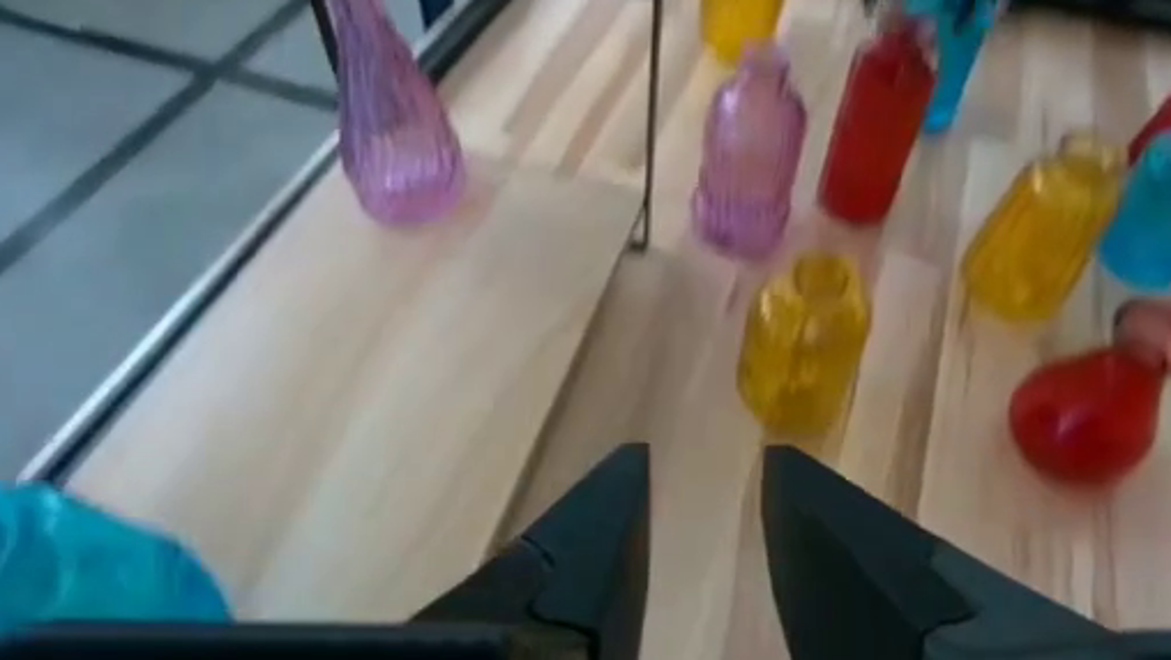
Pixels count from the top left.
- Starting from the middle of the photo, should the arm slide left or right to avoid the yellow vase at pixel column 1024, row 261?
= left
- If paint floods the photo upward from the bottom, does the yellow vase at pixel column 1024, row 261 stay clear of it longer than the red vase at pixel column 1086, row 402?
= yes
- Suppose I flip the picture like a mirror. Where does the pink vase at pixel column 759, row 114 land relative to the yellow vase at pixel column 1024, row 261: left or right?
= right
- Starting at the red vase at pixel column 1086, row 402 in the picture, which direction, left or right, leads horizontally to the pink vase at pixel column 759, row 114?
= left
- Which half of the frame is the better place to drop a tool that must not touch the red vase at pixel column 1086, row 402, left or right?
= left
